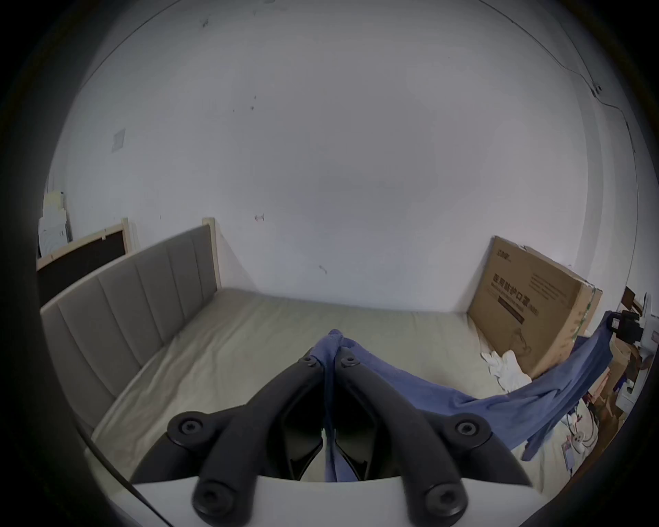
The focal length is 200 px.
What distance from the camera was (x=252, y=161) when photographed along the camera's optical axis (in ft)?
2.594

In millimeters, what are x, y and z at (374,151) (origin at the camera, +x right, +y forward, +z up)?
(195, 752, 499)

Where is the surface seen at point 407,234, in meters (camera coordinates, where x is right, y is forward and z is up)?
(0.371, 0.878, 0.144)

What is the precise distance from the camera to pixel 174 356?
501mm

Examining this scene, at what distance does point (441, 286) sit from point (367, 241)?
50.5cm

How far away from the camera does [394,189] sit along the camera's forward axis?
808 millimetres

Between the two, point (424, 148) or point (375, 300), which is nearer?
point (424, 148)

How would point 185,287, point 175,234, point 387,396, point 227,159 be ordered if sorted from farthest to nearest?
point 175,234 → point 227,159 → point 185,287 → point 387,396

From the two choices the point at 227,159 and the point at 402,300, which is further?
the point at 402,300

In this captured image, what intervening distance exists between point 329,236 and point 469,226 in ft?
2.414

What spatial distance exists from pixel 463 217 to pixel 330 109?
0.821 m

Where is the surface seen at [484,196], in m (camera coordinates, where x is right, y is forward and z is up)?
(0.811, 0.769, 0.354)

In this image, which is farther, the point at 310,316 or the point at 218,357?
the point at 310,316

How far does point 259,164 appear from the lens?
0.795 meters

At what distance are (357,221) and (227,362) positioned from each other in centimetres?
78.4

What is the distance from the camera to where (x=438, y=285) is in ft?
3.160

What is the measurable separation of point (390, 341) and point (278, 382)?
31.24 inches

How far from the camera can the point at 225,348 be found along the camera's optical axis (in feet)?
1.988

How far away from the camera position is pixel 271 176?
2.677 ft

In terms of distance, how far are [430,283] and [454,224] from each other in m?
0.340

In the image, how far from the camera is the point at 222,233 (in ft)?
3.038

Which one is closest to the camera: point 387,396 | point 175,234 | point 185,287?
point 387,396

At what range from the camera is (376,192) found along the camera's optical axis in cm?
81.9
